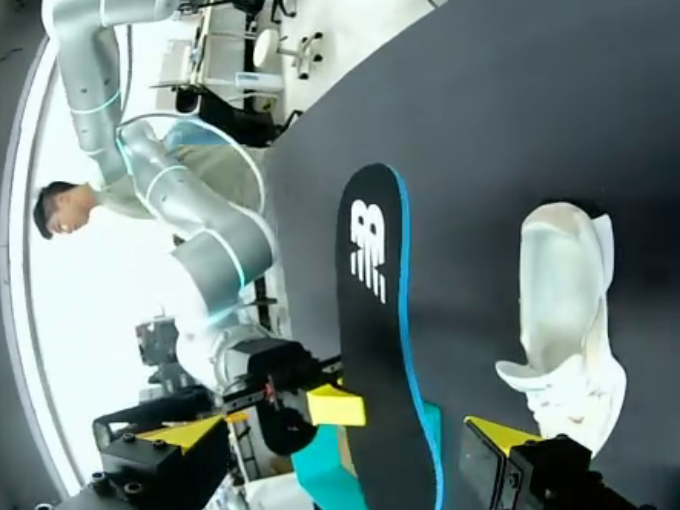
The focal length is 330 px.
Is the shoe at x=565, y=315 in excess of 16 centimetres from the lens?
Yes.
What is the depth value of the insole at x=381, y=367? Tell me briefly.
Approximately 18 centimetres.
In terms of distance to the camera, which is greater: the spot at x=235, y=125 or the spot at x=341, y=503? Tell me briefly.
Probably the spot at x=235, y=125.
Find the depth of the spot at x=95, y=329. Tell me briefly.
Somewhere near 229 centimetres.
How do the spot at x=456, y=183 and the spot at x=554, y=384 compare, which is closer to the camera? Tell me briefly.
Going with the spot at x=554, y=384.
Estimate how far from the lens the spot at x=177, y=51 is. Answer in a sentence.
I'd estimate 289 centimetres.
